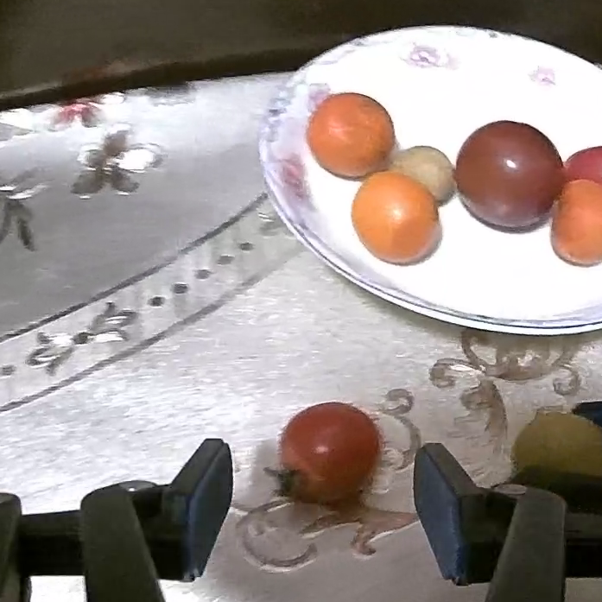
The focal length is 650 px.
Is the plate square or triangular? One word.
Round
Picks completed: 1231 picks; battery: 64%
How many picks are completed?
1231 picks
Planning a pinch grasp on the small round red tomato at <328, 451>: how wide is it? A rough figure will do.
Approximately 3 centimetres
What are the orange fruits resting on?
a white plate
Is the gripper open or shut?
open
